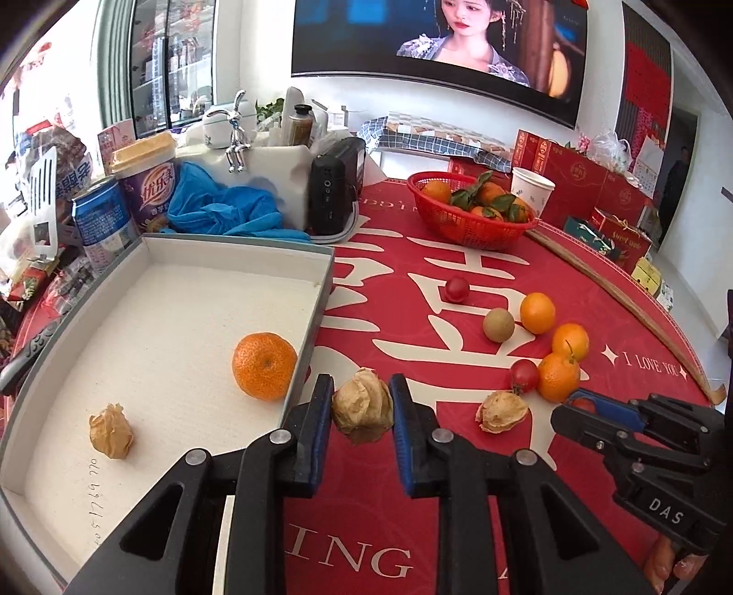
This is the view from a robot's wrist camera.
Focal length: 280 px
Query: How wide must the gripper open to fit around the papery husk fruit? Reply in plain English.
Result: Probably around 1.0 in.
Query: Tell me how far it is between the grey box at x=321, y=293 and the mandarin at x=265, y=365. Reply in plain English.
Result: ~2.5 in
